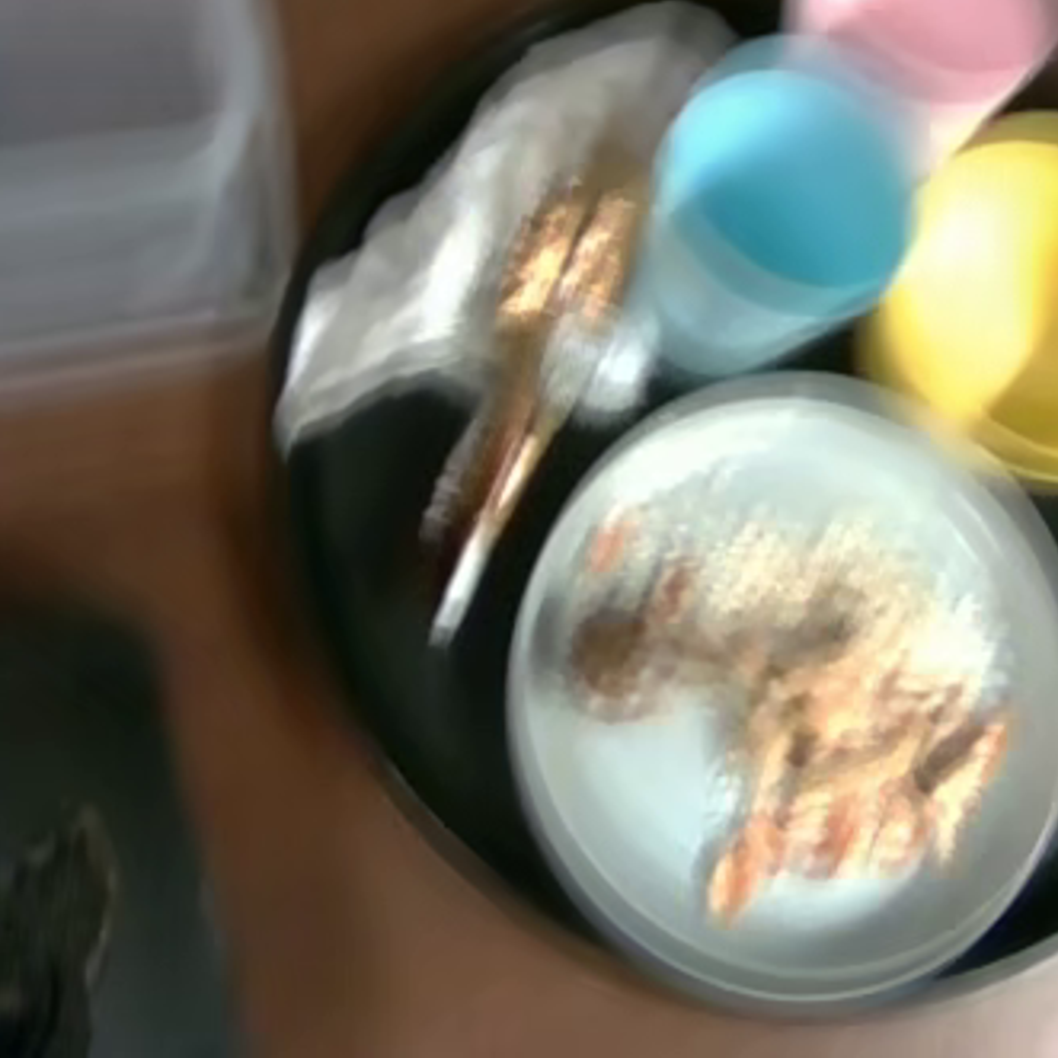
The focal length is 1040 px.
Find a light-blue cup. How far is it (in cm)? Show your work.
Location: (784, 183)
Endpoints: (750, 368), (813, 44)
Span in the image = √((813 − 750)² + (368 − 44)²) = 330 px
True span ≈ 9.7 cm
Depth = focal length × true span / span in the image = 1040 × 9.7 / 330 = 30.6 cm
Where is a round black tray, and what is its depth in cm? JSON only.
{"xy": [362, 468], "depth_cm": 33.1}
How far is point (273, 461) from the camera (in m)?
0.315
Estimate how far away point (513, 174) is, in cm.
32.5
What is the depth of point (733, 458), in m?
0.353
